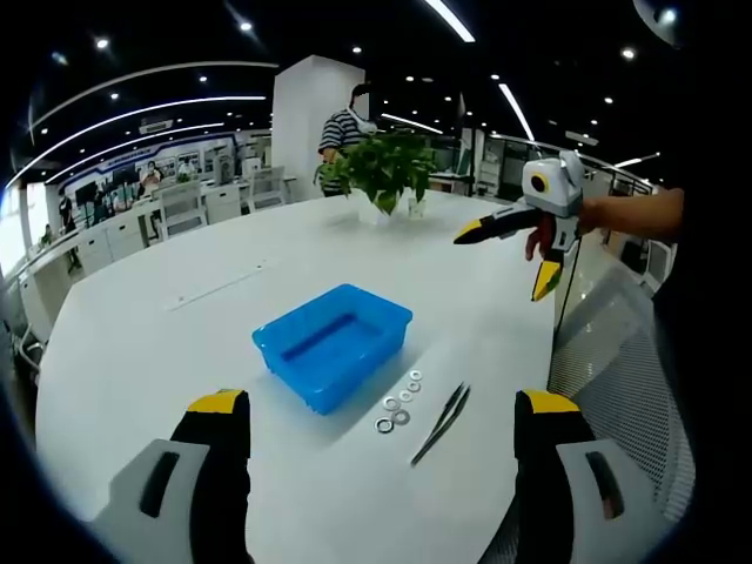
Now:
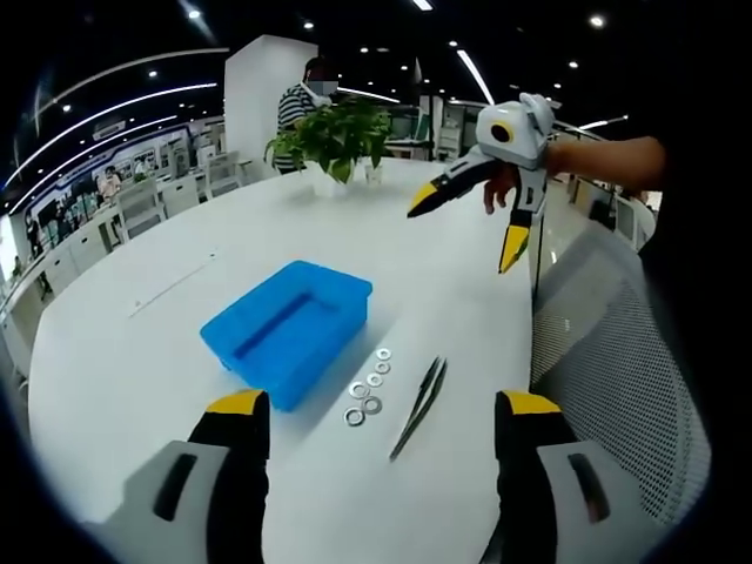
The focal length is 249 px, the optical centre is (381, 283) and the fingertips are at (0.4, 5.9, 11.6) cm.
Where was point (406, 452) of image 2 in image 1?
[426, 459]
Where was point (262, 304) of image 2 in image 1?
[311, 318]
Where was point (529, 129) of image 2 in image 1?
[562, 180]
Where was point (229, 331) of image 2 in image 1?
[279, 337]
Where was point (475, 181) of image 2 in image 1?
[518, 227]
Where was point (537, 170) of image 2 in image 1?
[570, 218]
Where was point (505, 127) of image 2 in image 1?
[542, 178]
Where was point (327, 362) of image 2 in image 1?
[364, 376]
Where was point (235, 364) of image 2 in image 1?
[280, 367]
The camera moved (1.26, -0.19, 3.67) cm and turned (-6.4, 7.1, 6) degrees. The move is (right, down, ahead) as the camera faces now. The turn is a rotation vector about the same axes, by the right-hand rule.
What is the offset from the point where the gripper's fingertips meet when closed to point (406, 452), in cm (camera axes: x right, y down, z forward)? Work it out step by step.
Same point in image 1: (426, 459)
Lens distortion: too large to triangulate
Estimated depth ≈ 17.3 cm
Right of the camera ≈ 2.1 cm
Down from the camera ≈ 14.1 cm
Offset = (right, down, depth) − fingertips = (2.1, 14.1, 17.3) − (0.4, 5.9, 11.6) = (1.7, 8.2, 5.7) cm
If I closed now, would that point be between the fingertips? no
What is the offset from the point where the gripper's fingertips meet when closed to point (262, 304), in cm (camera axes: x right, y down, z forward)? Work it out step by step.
Same point in image 1: (311, 318)
Lens distortion: too large to triangulate
Estimated depth ≈ 27.9 cm
Right of the camera ≈ -14.5 cm
Down from the camera ≈ 2.6 cm
Offset = (right, down, depth) − fingertips = (-14.5, 2.6, 27.9) − (0.4, 5.9, 11.6) = (-14.9, -3.3, 16.3) cm
If I closed now, would that point be between the fingertips? no
